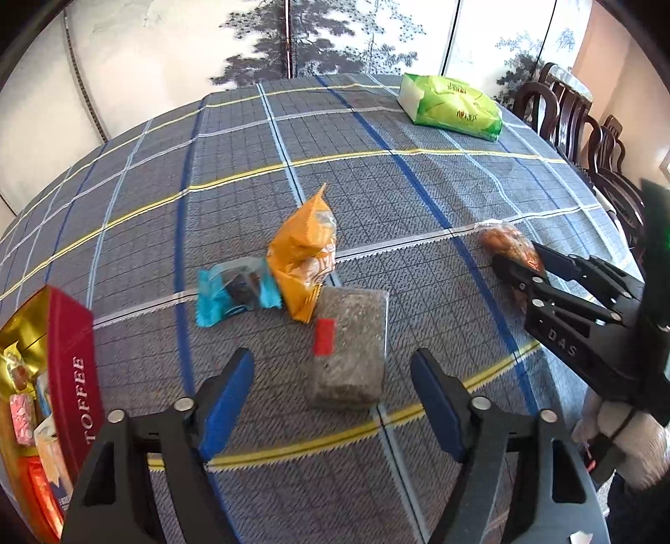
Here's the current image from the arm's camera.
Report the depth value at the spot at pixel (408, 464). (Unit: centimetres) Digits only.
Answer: 11.4
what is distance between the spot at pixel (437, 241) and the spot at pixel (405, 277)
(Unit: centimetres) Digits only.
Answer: 4.5
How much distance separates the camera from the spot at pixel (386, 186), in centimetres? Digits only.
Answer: 21.0
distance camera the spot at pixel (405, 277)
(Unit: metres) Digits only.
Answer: 0.168
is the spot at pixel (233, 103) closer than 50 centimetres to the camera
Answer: Yes.
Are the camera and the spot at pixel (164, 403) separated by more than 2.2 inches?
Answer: Yes.
